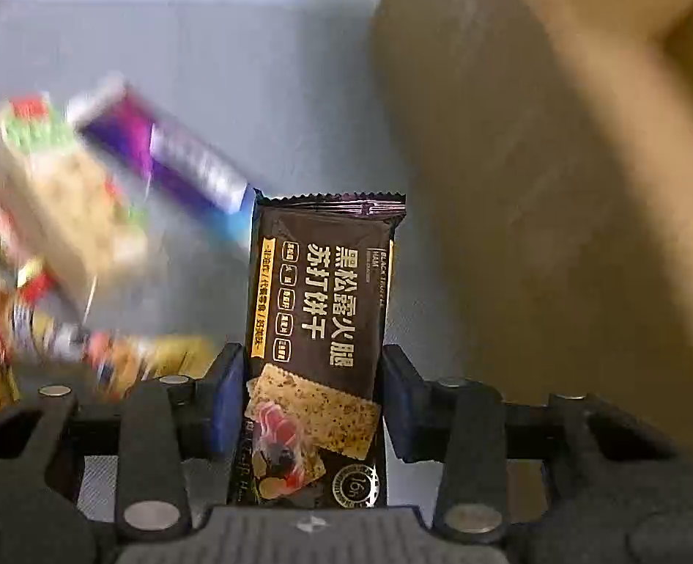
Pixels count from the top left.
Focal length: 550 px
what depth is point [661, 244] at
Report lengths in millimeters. 145
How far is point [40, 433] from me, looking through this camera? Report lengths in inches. 3.0
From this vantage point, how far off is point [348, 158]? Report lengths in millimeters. 284
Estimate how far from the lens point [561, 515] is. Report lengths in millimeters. 62
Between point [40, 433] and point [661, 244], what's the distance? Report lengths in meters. 0.163
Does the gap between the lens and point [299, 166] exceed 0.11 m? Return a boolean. true
